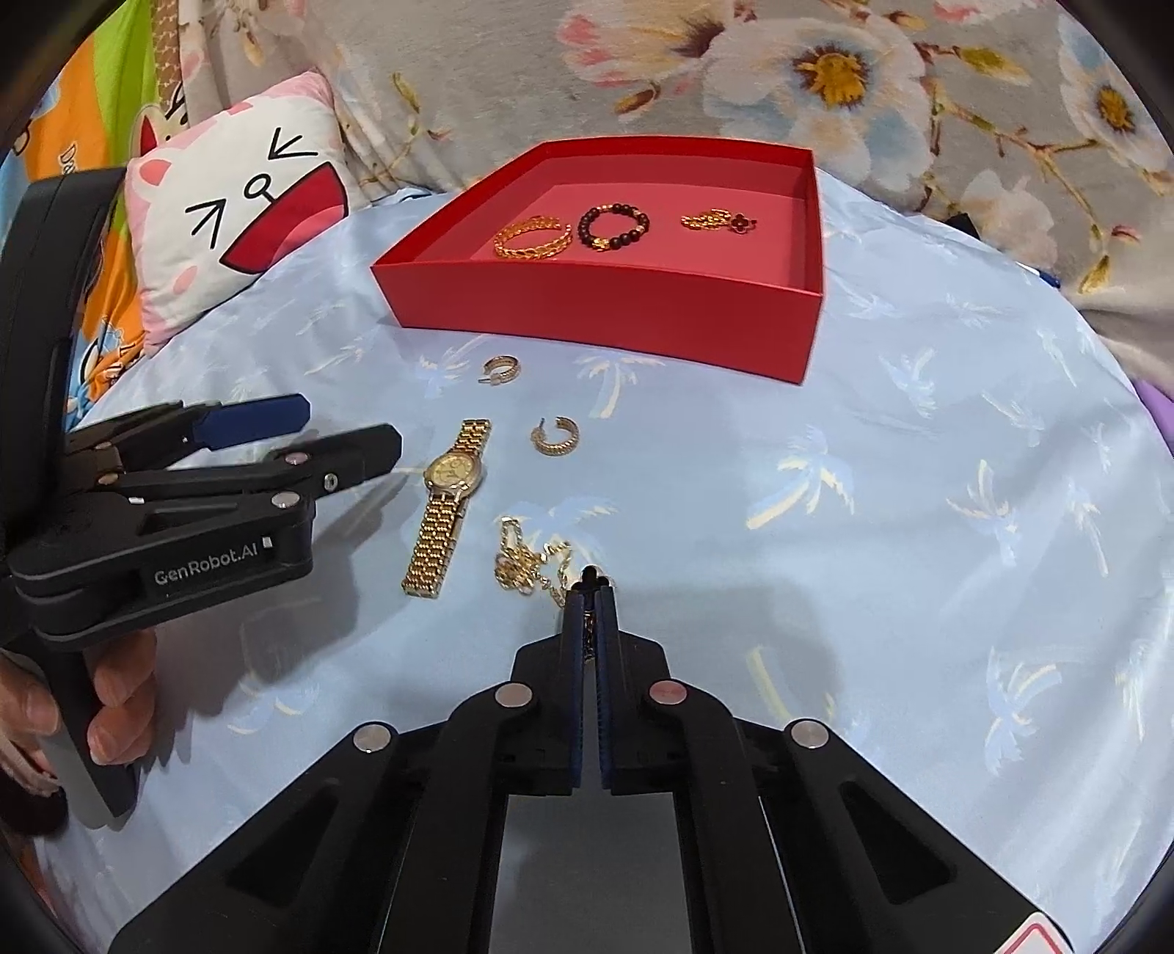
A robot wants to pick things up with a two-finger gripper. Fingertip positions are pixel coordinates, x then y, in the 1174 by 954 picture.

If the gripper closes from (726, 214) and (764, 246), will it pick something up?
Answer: Yes

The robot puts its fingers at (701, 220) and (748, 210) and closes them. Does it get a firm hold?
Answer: No

